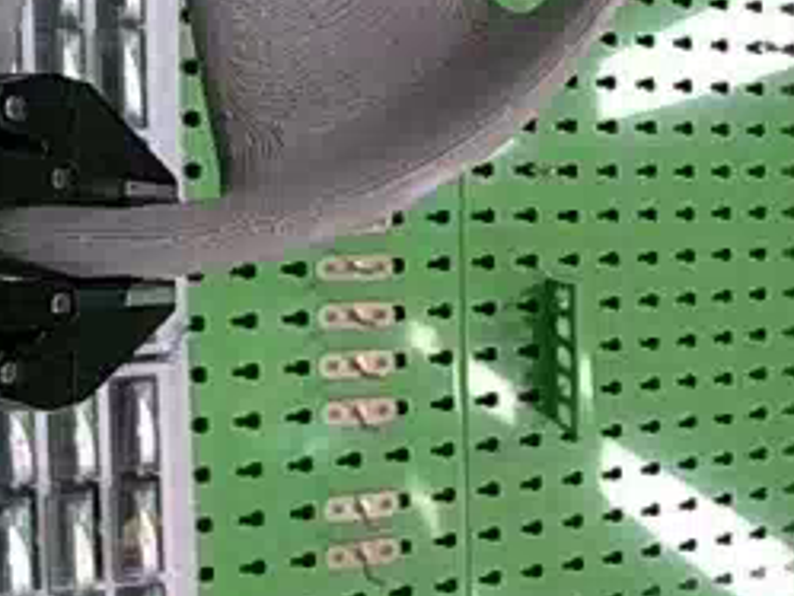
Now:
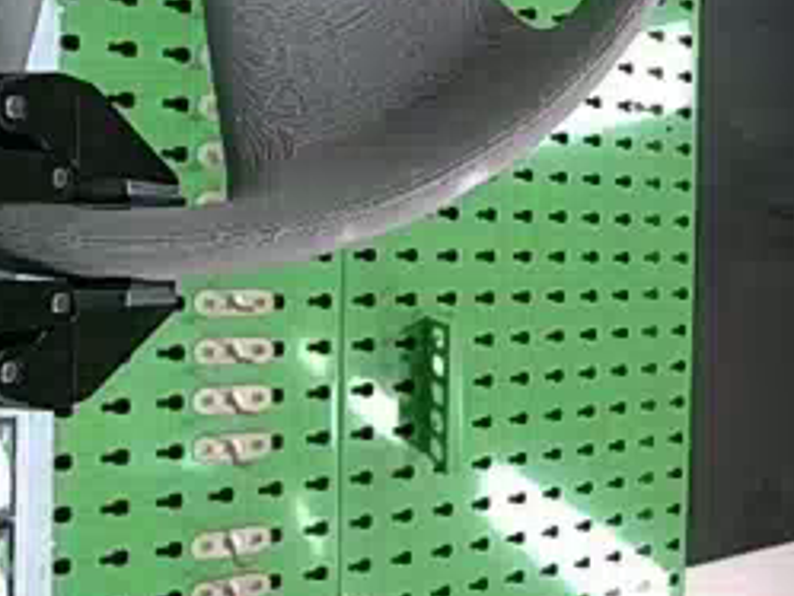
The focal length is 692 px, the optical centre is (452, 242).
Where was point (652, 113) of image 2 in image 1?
[786, 53]
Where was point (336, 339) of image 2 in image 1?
[457, 302]
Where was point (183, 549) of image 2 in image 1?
[315, 512]
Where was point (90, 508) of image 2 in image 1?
[227, 469]
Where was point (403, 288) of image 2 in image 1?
[523, 249]
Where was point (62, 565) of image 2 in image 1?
[204, 524]
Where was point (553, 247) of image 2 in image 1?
[680, 203]
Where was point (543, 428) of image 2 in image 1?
[676, 395]
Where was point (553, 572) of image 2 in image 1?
[692, 547]
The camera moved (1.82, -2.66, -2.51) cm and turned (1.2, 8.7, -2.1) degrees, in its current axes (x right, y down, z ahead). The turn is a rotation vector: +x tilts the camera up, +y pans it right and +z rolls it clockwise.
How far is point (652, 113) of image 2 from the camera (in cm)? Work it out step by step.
Same point in image 1: (786, 53)
Lens distortion: small
Without the rotation = (786, 53) rotated by (-1.2, -8.7, 2.1) degrees = (669, 89)
Shift in y = 89 − 113 = -24 px
Pixels from centre = 89 − 242 = -153 px
Depth = (focal length × move down − pixels from centre × move ahead) ÷ shift = (692 × (-2.66) − (-153) × (-2.51)) ÷ (-24) = (-1840.72 − 384.03) ÷ (-24) = -2224.75 ÷ (-24) = 92.7 cm
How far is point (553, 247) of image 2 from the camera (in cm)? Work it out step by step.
Same point in image 1: (680, 203)
Lens distortion: small
Without the rotation = (680, 203) rotated by (-1.2, -8.7, 2.1) degrees = (569, 225)
Shift in y = 225 − 247 = -22 px
Pixels from centre = 225 − 242 = -17 px
Depth = (focal length × move down − pixels from centre × move ahead) ÷ shift = (692 × (-2.66) − (-17) × (-2.51)) ÷ (-22) = (-1840.72 − 42.67) ÷ (-22) = -1883.39 ÷ (-22) = 85.6 cm
